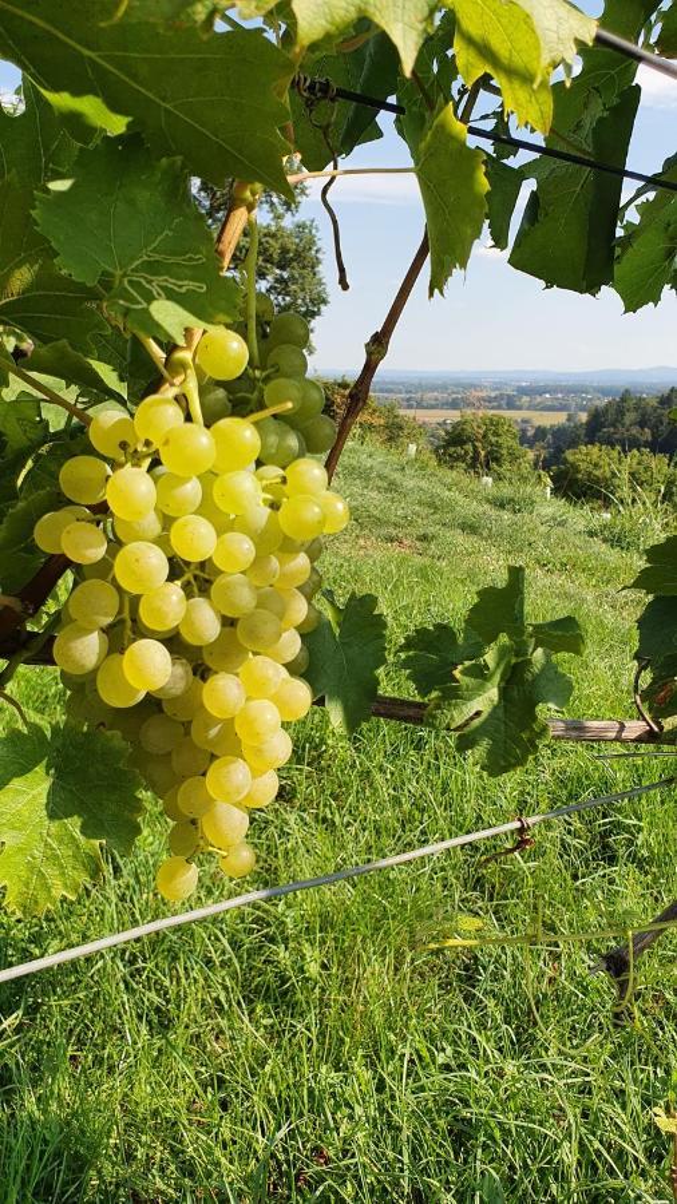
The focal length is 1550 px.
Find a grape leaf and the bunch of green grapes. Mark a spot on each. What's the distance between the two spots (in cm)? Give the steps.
Grape leaf: pixel (138, 241), depth ≈ 46.9 cm
Bunch of green grapes: pixel (196, 604), depth ≈ 49.4 cm
Difference in the image plane ≈ 11.1 cm
Depth difference = 49.4 - 46.9 = 2.5 cm
Straight-line distance = √(difference in the image plane² + depth difference²) = √(11.1² + 2.5²) = 11.4 cm
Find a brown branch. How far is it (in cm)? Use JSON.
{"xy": [387, 327], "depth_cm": 64.6}
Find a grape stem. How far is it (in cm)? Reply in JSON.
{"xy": [252, 290], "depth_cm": 51.0}
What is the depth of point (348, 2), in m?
0.441
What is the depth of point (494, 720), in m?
0.755
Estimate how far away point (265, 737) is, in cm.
52.0
